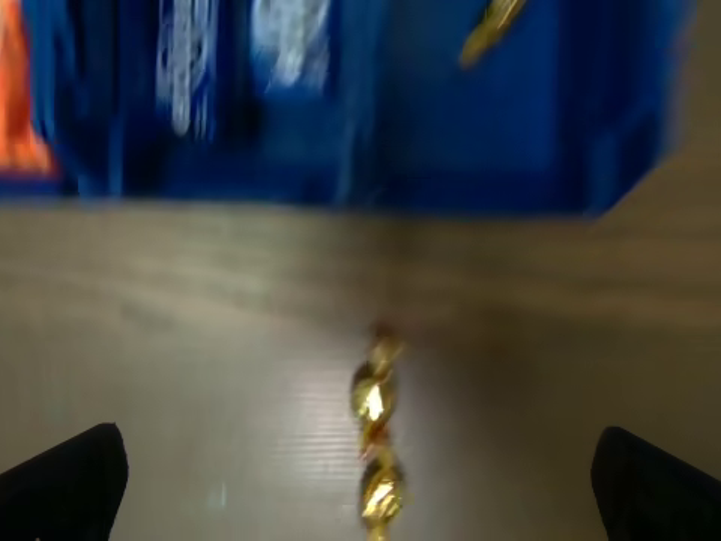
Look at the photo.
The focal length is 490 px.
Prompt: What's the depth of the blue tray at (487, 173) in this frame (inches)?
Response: about 9 inches

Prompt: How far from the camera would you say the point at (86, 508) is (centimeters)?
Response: about 8 centimeters

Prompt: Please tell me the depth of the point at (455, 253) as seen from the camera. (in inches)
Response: about 9 inches

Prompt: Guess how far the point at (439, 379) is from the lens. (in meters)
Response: about 0.24 meters

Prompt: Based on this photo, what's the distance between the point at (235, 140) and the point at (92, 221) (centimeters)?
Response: about 8 centimeters

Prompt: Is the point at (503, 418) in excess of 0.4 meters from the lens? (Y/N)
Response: N

